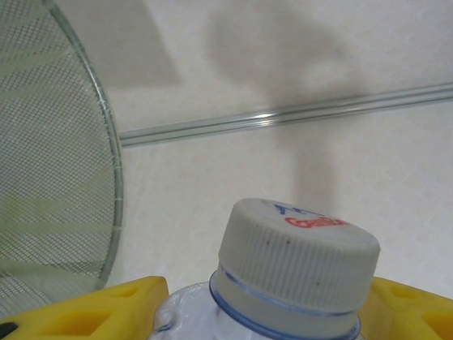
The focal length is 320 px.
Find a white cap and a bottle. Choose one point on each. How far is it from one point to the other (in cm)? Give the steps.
White cap: pixel (296, 269), depth ≈ 6.6 cm
Bottle: pixel (272, 324), depth ≈ 6.8 cm
Difference across the image ≈ 1.3 cm
Depth difference = 6.8 - 6.6 = 0.2 cm
Total distance = sqrt(difference across the image^2 + depth difference^2) = sqrt(1.3^2 + 0.2^2) = 1.3 cm
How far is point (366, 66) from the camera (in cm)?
66.4
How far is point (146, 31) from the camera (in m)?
0.511
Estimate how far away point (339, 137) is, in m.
0.805
